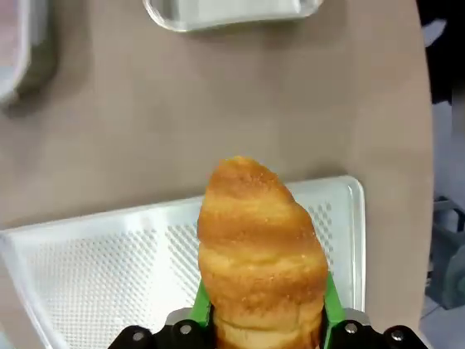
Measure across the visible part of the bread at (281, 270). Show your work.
Physical size ≈ 4.7 cm
Opposite edges: (205, 285), (326, 262)
Size in the image = √((326 - 205)² + (285 - 262)²) = 123 px
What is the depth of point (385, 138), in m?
0.256
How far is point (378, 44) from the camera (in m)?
0.230
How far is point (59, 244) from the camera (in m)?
0.267
